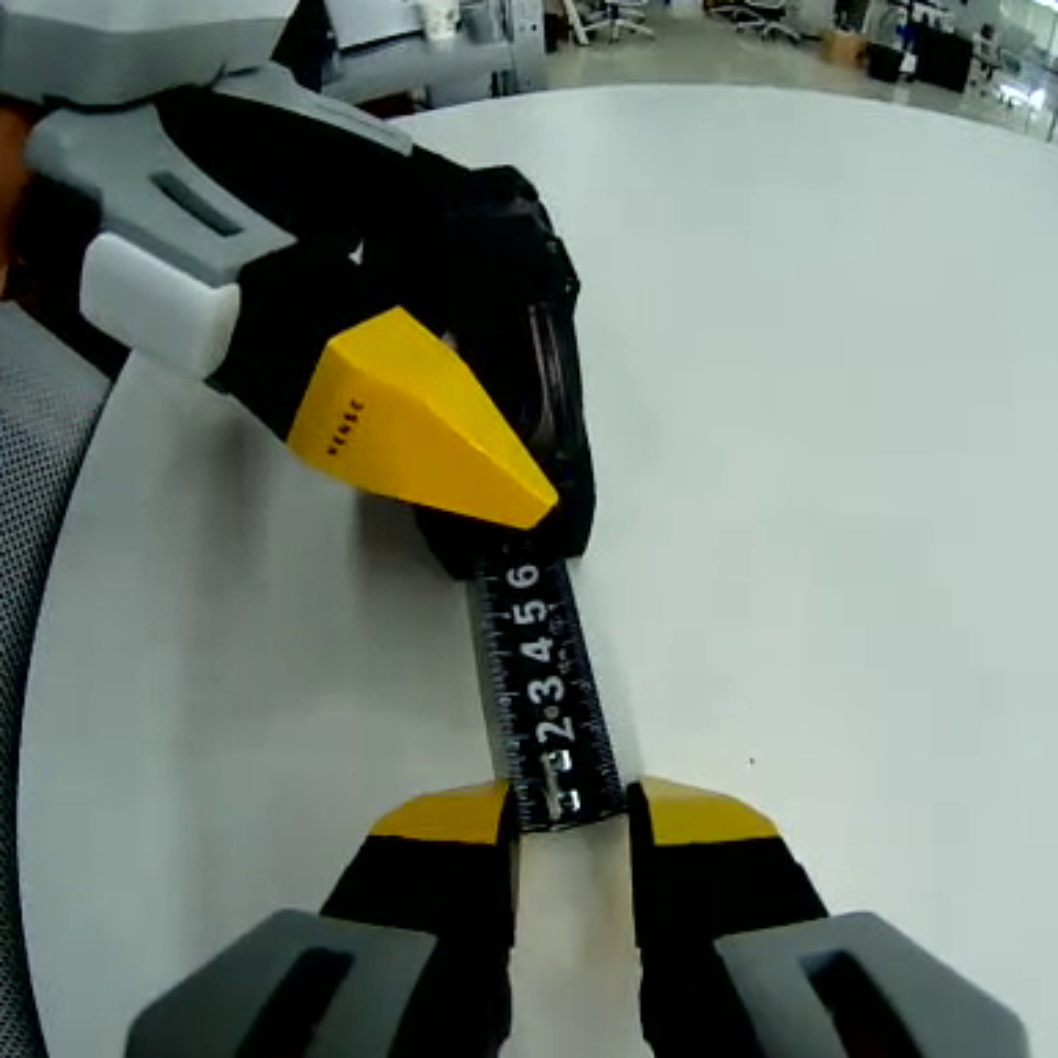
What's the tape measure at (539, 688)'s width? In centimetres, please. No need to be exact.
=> around 2 cm
